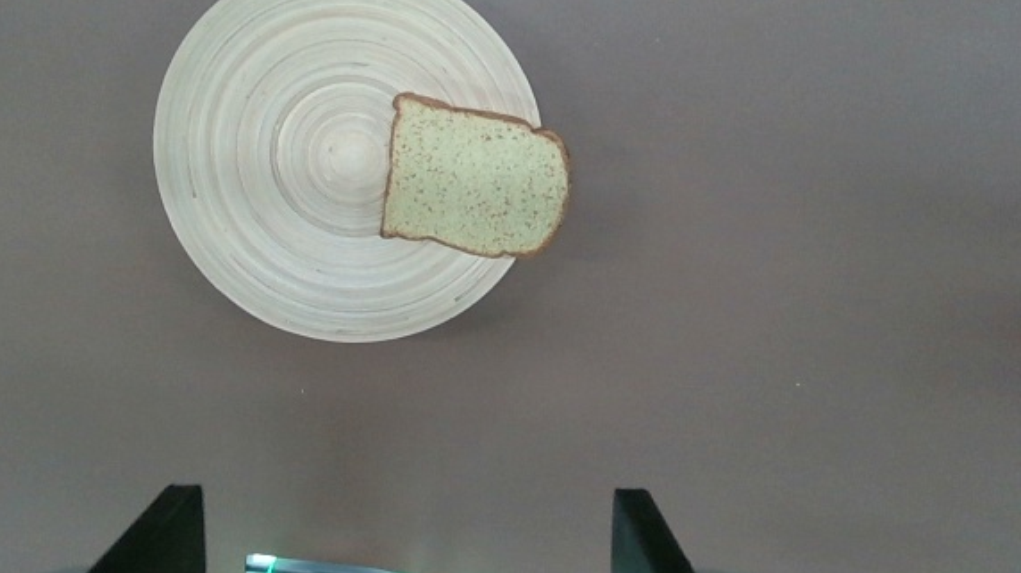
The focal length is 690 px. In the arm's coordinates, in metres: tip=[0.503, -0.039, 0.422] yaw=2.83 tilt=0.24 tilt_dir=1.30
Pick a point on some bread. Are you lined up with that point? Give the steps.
Bread: pixel (479, 177)
Spot straight below the gripper: (434, 156)
Gap right in the picture ≈ 0.033 m
Gap up in the picture ≈ -0.016 m
Picture right, in the arm's axes = (cos(yaw), sin(yaw)) = (cos(2.83), sin(2.83)) = (-0.952, 0.307)
Picture up, in the arm's axes = (-sin(yaw), cos(yaw)) = (-0.307, -0.952)
Move = gap right · picture right + gap up · picture up = 0.033 · (-0.952, 0.307) + (-0.016) · (-0.307, -0.952) = (-0.027, 0.025) m
Goal = tip + move = (0.503, -0.039) + (-0.027, 0.025) = (0.476, -0.014) m
Length of the move = √((-0.027)² + 0.025²) = 0.037 m
Lined up (within 0.02 m)? 0.037 ≥ 0.02, so no
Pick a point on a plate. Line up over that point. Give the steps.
Plate: pixel (281, 88)
Spot straight below the gripper: (434, 156)
Gap right in the picture ≈ -0.119 m
Gap up in the picture ≈ 0.052 m
Picture right, in the arm's axes = (cos(yaw), sin(yaw)) = (cos(2.83), sin(2.83)) = (-0.952, 0.307)
Picture up, in the arm's axes = (-sin(yaw), cos(yaw)) = (-0.307, -0.952)
Move = gap right · picture right + gap up · picture up = -0.119 · (-0.952, 0.307) + 0.052 · (-0.307, -0.952) = (0.097, -0.086) m
Goal = tip + move = (0.503, -0.039) + (0.097, -0.086) = (0.600, -0.125) m
Length of the move = √(0.097² + (-0.086)²) = 0.130 m
Already lined up (within 0.02 m)? 0.130 ≥ 0.02, so no
